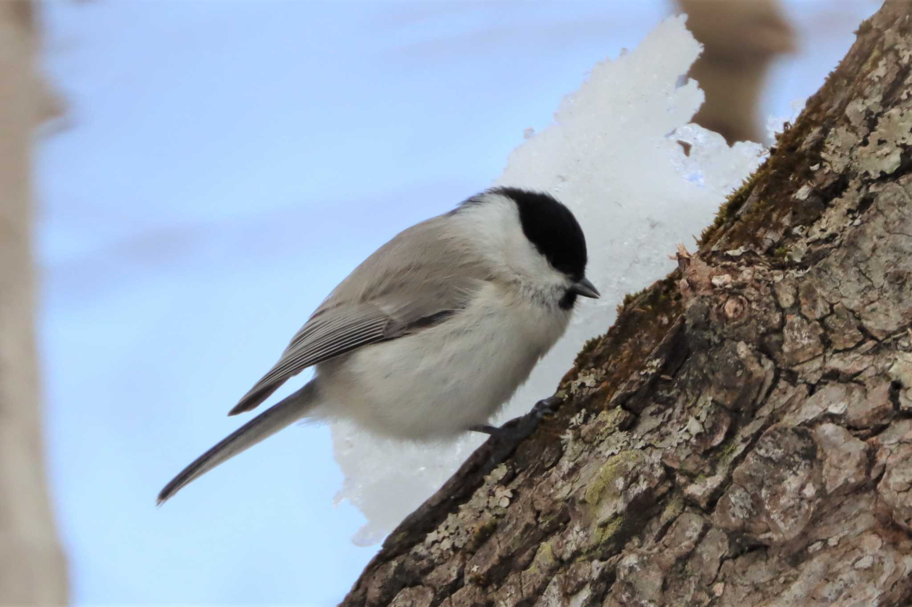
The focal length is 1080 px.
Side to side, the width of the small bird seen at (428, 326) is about 5 centimeters.
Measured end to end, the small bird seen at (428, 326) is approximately 11 centimeters.
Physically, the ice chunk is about 13 centimeters in length.
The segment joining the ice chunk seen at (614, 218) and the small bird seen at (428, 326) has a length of 5 centimeters.
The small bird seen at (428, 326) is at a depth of 24 centimeters.
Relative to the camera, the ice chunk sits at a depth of 24 centimeters.
